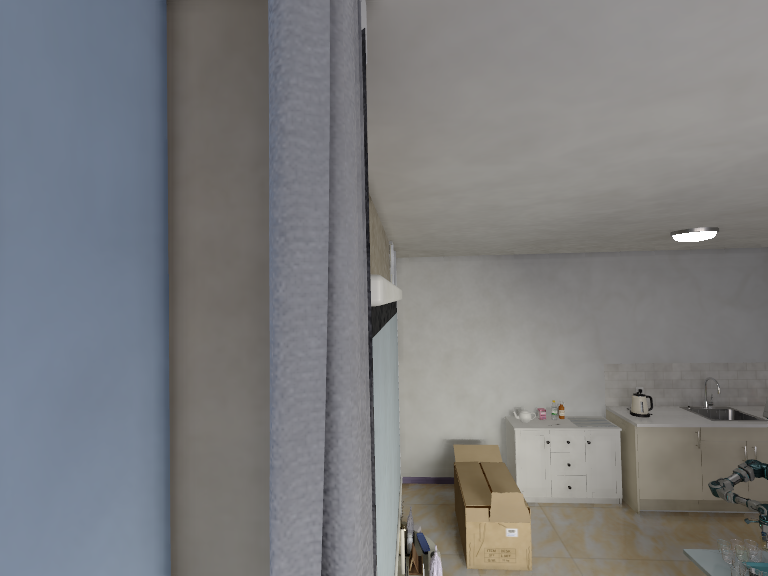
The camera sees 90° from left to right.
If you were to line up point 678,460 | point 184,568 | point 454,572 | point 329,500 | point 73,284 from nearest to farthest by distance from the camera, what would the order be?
1. point 329,500
2. point 73,284
3. point 184,568
4. point 454,572
5. point 678,460

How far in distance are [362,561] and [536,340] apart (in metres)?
4.51

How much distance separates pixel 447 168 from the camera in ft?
4.69

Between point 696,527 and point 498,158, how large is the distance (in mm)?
4345

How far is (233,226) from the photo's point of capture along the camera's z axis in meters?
0.57

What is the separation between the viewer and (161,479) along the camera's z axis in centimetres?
54.8

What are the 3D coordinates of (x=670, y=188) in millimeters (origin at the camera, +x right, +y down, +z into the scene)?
(1326, -461, 1774)

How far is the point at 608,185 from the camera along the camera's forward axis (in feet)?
5.58

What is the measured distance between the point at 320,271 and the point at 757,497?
17.858 feet

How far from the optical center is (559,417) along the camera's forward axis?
4363 mm

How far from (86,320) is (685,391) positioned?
5.58 m

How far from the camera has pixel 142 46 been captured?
1.735 feet

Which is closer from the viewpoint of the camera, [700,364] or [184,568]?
[184,568]

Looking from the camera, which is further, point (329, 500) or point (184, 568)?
point (184, 568)

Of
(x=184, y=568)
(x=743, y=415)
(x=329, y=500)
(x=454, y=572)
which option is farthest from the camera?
(x=743, y=415)

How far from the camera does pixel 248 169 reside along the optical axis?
56.9 centimetres

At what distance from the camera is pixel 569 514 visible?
3.86m

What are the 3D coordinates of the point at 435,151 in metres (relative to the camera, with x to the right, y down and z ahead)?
(0.169, -0.449, 1.260)

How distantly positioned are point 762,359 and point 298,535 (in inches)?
232.87

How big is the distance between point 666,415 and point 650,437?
41.6 centimetres

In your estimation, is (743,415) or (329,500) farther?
(743,415)

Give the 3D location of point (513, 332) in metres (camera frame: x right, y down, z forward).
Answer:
(1.531, 0.526, 4.529)

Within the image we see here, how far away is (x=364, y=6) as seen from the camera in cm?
59.2
